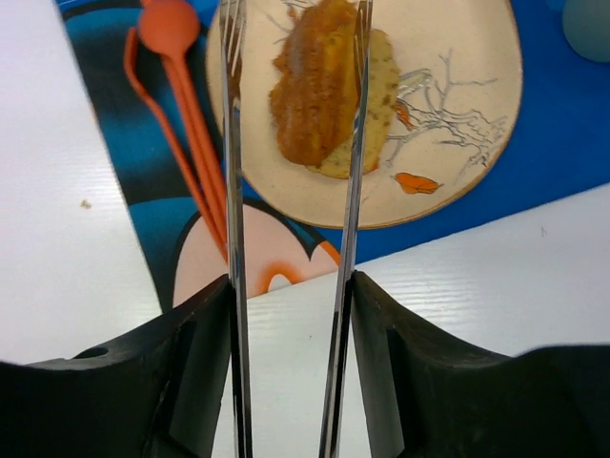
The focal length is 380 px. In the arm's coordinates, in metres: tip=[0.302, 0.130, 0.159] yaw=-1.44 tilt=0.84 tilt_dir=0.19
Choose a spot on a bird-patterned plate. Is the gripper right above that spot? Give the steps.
Bird-patterned plate: at (456, 48)
Spot straight below the gripper: (313, 252)
Offset right in the image: about 0.097 m
Offset up in the image: about 0.134 m
Image right, in the arm's axes = (cos(yaw), sin(yaw)) = (cos(-1.44), sin(-1.44)) = (0.130, -0.991)
Image up, in the arm's axes = (-sin(yaw), cos(yaw)) = (0.991, 0.130)
Move = offset right * image right + offset up * image up = 0.097 * (0.130, -0.991) + 0.134 * (0.991, 0.130) = (0.145, -0.079) m
Goal = tip + move = (0.302, 0.130) + (0.145, -0.079) = (0.447, 0.051) m
Distance to move = sqrt(0.145^2 + (-0.079)^2) = 0.165 m
Lined up (within 0.02 m)? 0.165 >= 0.02, so no
